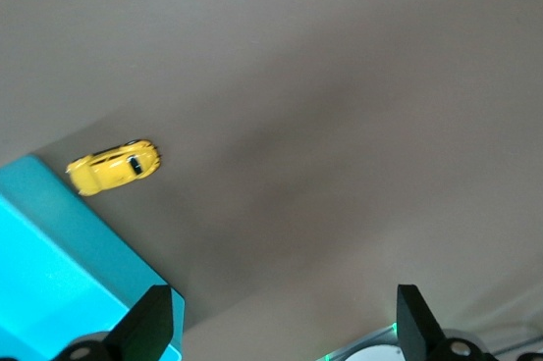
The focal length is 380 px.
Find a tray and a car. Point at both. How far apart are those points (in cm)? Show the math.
Tray: at (51, 261), depth ≈ 52.1 cm
Car: at (115, 166), depth ≈ 45.8 cm
Gap across the image ≈ 18.2 cm
Depth gap = 52.1 − 45.8 = 6.3 cm
Total distance = √(gap across the image² + depth gap²) = √(18.2² + 6.3²) = 19.3 cm
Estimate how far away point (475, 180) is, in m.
0.579
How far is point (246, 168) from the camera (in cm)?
51.5
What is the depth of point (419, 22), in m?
0.481
